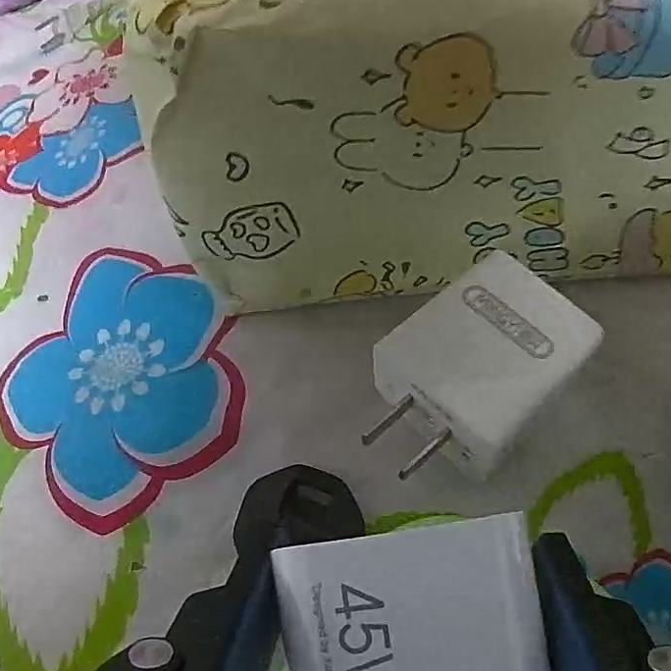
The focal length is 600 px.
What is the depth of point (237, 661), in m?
0.076
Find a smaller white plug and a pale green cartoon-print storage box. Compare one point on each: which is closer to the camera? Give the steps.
Smaller white plug: at (487, 351), depth ≈ 14.6 cm
Pale green cartoon-print storage box: at (394, 68), depth ≈ 10.4 cm
Comparison: 10.4 < 14.6
Closer: pale green cartoon-print storage box
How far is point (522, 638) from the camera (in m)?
0.090
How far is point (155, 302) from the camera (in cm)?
18.2
